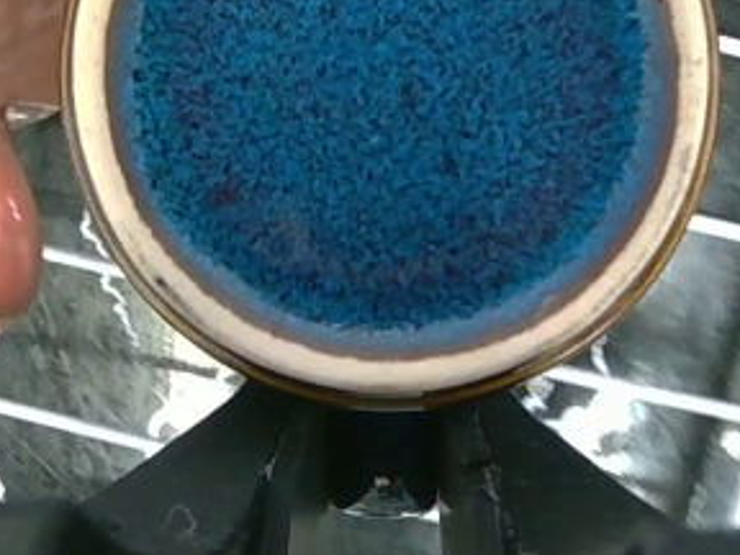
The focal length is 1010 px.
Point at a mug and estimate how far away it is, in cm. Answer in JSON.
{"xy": [389, 60], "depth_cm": 9.5}
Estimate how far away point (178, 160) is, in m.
0.09
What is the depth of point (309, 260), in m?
0.10
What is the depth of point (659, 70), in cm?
9.4
